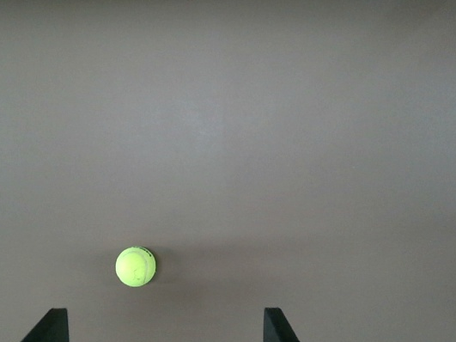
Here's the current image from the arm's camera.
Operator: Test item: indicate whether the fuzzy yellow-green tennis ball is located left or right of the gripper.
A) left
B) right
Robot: A
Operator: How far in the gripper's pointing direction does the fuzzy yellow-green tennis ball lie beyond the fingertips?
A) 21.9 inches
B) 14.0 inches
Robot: B
